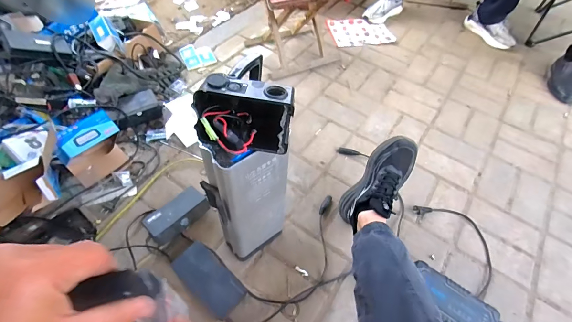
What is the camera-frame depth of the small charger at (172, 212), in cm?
78.5
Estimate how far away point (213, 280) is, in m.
0.67
